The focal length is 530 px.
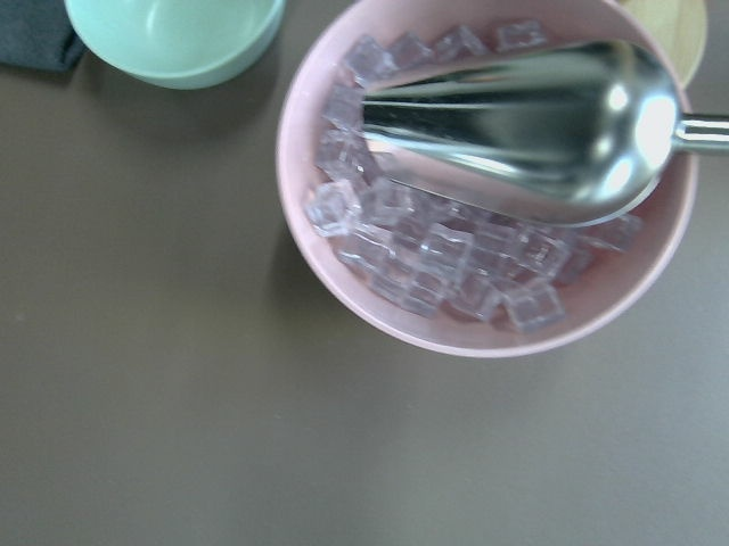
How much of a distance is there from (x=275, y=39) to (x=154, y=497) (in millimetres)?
317

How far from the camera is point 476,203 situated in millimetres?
274

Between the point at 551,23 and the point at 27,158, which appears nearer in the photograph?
the point at 551,23

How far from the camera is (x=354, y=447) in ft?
1.089

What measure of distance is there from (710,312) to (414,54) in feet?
0.806

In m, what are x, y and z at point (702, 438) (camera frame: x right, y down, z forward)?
(0.208, 0.104, 0.325)

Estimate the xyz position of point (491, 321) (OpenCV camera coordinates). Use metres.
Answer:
(0.069, 0.028, 0.291)

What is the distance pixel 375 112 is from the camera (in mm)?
283

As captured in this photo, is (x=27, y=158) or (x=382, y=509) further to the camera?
(x=27, y=158)

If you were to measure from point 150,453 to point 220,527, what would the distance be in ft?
0.211

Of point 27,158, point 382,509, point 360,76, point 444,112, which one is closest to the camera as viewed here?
point 444,112

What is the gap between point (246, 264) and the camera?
0.349 metres

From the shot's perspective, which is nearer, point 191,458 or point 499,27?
point 499,27

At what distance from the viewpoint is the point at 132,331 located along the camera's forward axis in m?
0.346

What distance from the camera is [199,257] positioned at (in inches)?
13.80

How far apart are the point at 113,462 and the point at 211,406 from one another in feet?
0.235

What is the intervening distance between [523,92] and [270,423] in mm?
243

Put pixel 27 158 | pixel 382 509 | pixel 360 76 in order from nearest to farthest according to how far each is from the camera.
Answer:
1. pixel 360 76
2. pixel 382 509
3. pixel 27 158

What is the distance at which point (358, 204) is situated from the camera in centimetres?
28.8

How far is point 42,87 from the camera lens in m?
0.369

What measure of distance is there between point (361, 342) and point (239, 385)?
0.273ft

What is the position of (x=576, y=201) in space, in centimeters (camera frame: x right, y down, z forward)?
(10.2, -3.4, 25.6)

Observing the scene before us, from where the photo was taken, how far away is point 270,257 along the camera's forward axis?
1.144 ft
